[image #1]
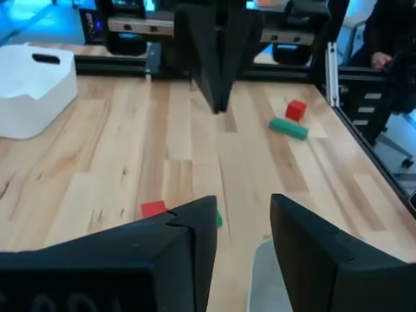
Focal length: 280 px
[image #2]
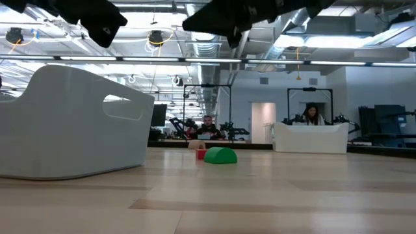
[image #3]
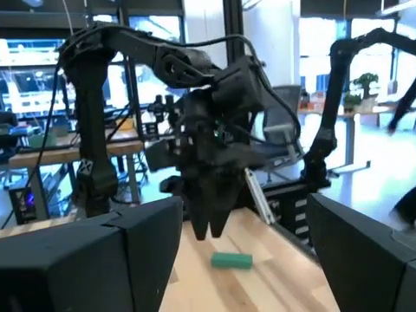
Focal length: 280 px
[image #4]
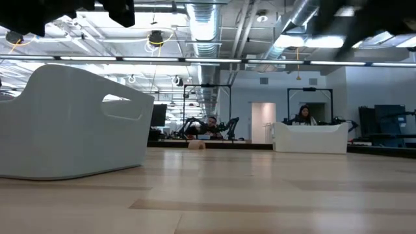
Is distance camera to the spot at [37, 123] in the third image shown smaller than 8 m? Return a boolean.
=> true
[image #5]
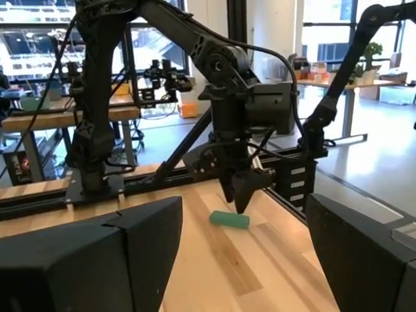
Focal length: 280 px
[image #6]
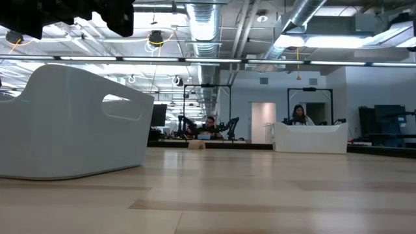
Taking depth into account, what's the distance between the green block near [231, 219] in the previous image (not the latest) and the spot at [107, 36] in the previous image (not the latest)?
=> approximately 0.401 m
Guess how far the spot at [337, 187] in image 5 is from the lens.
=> approximately 2.494 m
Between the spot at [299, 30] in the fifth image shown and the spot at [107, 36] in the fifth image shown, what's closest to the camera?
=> the spot at [107, 36] in the fifth image shown
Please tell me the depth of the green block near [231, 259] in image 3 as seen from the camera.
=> approximately 0.509 m
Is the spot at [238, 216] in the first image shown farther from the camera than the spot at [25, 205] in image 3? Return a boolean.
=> false
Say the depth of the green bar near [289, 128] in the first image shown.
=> approximately 0.535 m
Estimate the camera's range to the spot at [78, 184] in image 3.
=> approximately 0.624 m
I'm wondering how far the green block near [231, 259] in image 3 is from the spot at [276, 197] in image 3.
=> approximately 0.320 m
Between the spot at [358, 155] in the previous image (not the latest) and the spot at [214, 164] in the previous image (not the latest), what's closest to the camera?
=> the spot at [214, 164] in the previous image (not the latest)
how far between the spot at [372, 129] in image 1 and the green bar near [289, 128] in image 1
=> approximately 0.453 m
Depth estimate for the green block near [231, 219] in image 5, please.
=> approximately 0.528 m
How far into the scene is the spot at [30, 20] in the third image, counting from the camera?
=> approximately 3.819 m
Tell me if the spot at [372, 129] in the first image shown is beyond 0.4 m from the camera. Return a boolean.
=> true
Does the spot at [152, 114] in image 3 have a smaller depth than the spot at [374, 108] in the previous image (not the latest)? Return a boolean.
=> true
